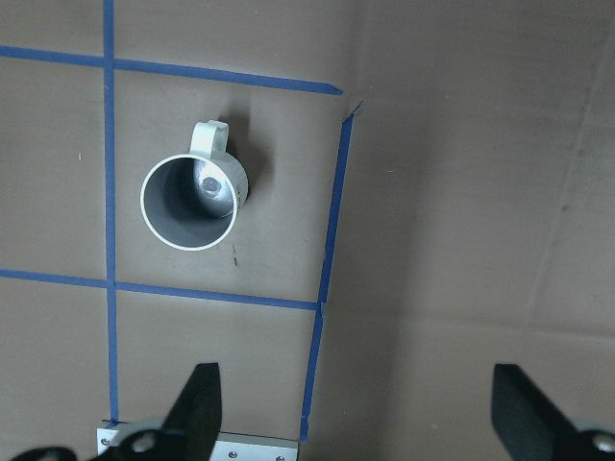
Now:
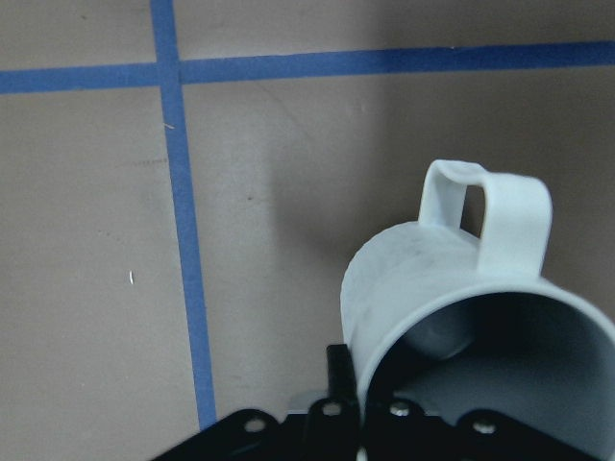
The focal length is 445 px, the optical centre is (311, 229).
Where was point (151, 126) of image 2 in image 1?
[97, 86]
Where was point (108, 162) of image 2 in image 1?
[74, 100]
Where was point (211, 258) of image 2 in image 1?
[121, 156]
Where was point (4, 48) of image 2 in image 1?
[29, 38]
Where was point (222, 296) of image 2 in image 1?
[124, 176]
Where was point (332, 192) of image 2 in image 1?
[182, 131]
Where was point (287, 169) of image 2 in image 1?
[161, 117]
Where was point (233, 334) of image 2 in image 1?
[128, 197]
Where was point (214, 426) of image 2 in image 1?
on the gripper
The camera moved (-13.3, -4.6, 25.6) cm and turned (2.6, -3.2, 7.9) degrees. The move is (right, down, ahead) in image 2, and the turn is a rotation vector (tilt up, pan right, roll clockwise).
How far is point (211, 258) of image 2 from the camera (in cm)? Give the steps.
In image 1: (121, 156)
Lens distortion: small
Without the rotation = (121, 156) rotated by (-2.6, 3.2, -7.9) degrees = (144, 202)
Parallax in x = 144 - 211 = -67 px
Pixels from centre = 144 - 311 = -167 px
Depth = (focal length * move right - pixels from centre * move ahead) / parallax = (445 * (-13.3) - (-167) * 25.6) / (-67) = (-5918.5 - (-4275.2)) / (-67) = -1643.3 / (-67) = 24.5 cm
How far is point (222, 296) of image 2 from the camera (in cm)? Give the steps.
In image 1: (124, 176)
Lens distortion: small
Without the rotation = (124, 176) rotated by (-2.6, 3.2, -7.9) degrees = (149, 221)
Parallax in y = 221 - 296 = -75 px
Pixels from centre = 221 - 229 = -8 px
Depth = (focal length * move down - pixels from centre * move ahead) / parallax = (445 * (-4.6) - (-8) * 25.6) / (-75) = (-2047 - (-204.8)) / (-75) = -1842.2 / (-75) = 24.6 cm
